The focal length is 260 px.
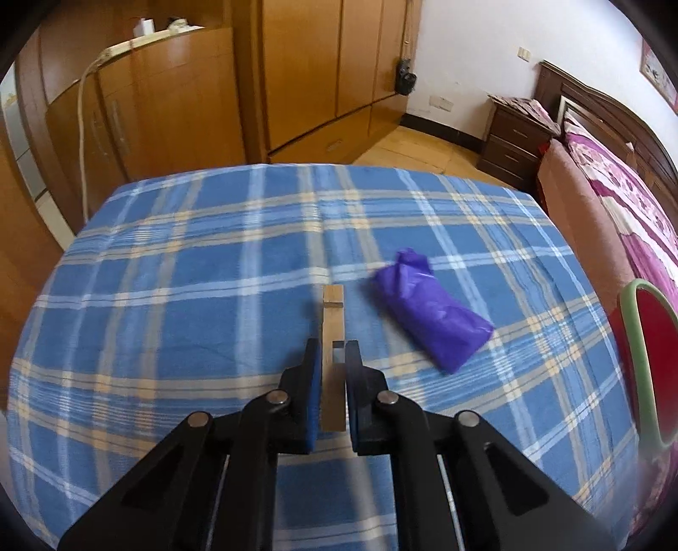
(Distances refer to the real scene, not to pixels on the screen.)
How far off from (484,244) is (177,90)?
2.181ft

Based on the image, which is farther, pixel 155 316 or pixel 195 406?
pixel 155 316

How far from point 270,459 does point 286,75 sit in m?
0.804

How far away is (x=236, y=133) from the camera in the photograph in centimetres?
61.3

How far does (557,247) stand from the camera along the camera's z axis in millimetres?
213

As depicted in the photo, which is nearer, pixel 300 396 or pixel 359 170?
pixel 300 396

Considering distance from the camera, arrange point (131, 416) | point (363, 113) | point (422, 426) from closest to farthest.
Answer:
point (422, 426)
point (131, 416)
point (363, 113)

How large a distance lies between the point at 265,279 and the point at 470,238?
0.559 feet

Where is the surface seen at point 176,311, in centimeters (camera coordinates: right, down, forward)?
(-10.2, 2.0, 14.5)

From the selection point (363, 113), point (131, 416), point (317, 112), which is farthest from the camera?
point (363, 113)

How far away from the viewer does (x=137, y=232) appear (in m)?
0.186

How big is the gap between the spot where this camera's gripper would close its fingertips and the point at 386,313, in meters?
0.042

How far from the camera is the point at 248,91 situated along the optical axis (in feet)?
1.719

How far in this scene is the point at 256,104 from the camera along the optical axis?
0.553 m

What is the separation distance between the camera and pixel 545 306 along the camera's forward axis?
0.164 m

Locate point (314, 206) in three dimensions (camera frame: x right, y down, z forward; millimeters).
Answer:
(-18, -62, 212)

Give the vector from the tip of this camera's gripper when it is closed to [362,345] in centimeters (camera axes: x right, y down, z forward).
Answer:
(1.5, 0.2, 1.2)

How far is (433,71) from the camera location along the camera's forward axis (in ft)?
4.462

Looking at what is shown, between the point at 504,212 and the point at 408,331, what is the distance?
19.8cm

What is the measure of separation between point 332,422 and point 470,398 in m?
0.082

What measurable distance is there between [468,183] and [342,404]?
279mm

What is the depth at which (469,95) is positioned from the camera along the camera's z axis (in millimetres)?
1366

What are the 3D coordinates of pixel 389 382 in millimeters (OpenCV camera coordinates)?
(29, 54, 130)

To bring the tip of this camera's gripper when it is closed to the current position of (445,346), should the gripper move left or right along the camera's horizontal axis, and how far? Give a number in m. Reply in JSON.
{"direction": "right", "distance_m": 0.060}

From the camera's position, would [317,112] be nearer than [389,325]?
No

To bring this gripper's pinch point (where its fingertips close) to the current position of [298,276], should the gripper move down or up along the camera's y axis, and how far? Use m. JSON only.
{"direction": "up", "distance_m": 0.037}

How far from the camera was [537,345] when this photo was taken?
143 millimetres
